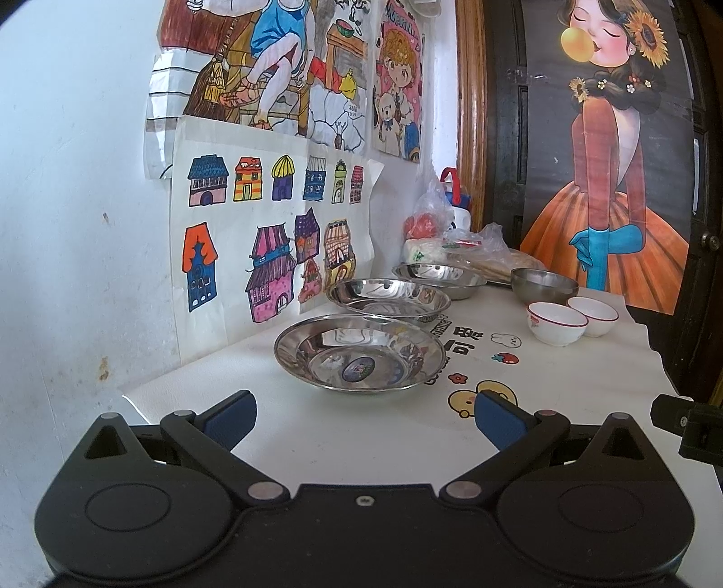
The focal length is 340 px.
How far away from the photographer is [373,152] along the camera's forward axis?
546 mm

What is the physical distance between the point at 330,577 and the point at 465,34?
40.24 inches

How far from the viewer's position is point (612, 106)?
68.3 cm

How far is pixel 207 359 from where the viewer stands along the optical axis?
0.310 m

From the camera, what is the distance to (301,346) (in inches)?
12.96

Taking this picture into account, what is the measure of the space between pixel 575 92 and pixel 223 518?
119.6 cm

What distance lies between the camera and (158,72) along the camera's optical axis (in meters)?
0.190

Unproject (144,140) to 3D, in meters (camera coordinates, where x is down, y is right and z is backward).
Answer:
(-0.142, -0.182, -0.208)

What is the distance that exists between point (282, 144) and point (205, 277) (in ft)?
0.581

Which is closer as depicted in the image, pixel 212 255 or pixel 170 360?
pixel 170 360

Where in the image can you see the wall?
(68, 225)

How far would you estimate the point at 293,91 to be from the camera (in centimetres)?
34.1

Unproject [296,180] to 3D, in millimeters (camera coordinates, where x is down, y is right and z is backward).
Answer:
(-160, -84, -384)

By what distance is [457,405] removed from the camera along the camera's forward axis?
273 millimetres

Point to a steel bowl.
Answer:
(545, 284)

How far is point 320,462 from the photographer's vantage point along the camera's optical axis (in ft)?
0.676

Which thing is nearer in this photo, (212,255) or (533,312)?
(212,255)

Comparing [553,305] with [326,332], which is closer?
[326,332]

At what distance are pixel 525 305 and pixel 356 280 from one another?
0.963 feet
